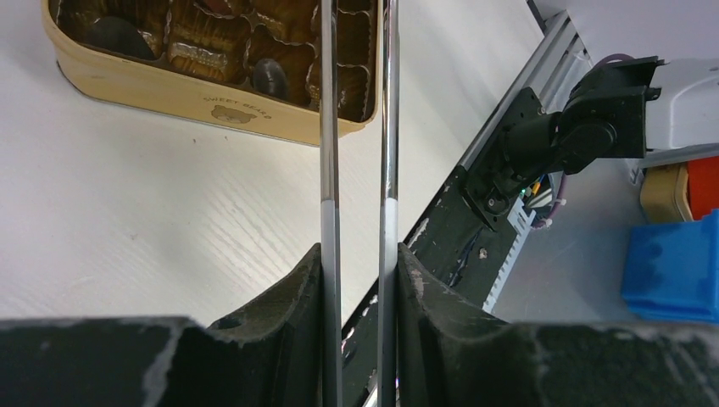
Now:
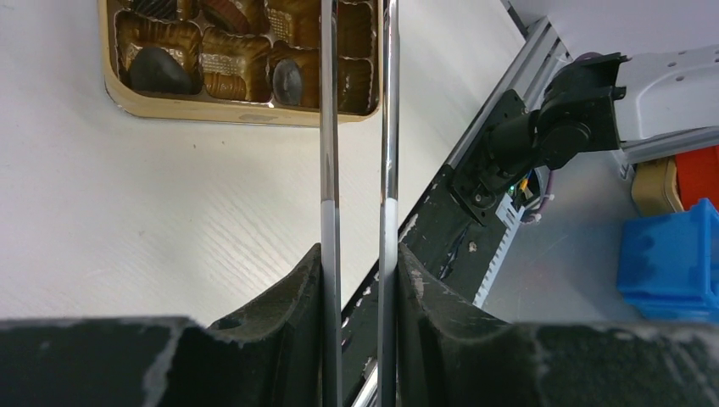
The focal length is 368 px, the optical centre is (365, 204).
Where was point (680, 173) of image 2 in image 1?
[692, 180]
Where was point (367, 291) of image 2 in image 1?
[374, 299]
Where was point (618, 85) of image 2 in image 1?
[653, 86]
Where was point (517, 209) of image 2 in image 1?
[528, 214]
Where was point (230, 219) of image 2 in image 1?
[231, 221]
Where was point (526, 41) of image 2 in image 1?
[544, 36]
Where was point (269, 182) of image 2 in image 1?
[274, 182]
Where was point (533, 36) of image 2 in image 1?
[552, 30]
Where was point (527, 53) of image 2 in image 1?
[545, 49]
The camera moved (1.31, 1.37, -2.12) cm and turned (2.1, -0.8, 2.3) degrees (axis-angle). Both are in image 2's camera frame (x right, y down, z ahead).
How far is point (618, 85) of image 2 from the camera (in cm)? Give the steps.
Match in image 1: (653, 86)
Lens distortion: small
Without the rotation = (653, 86) rotated by (-2.1, 0.8, -2.3) degrees = (653, 88)
Disparity in x = 653 - 618 = 35 px
Pixels from centre = 653 - 365 = 288 px
Depth = (focal length · move right - pixels from centre · move ahead) / disparity = (368 · 1.31 - 288 · (-2.12)) / 35 = (482.08 - (-610.56)) / 35 = 1092.64 / 35 = 31.2 cm
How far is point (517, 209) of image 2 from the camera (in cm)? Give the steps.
Match in image 1: (528, 214)
Lens distortion: small
Without the rotation = (528, 214) rotated by (-2.1, 0.8, -2.3) degrees = (535, 221)
Disparity in x = 535 - 517 = 18 px
Pixels from centre = 535 - 365 = 170 px
Depth = (focal length · move right - pixels from centre · move ahead) / disparity = (368 · 1.31 - 170 · (-2.12)) / 18 = (482.08 - (-360.4)) / 18 = 842.48 / 18 = 46.8 cm
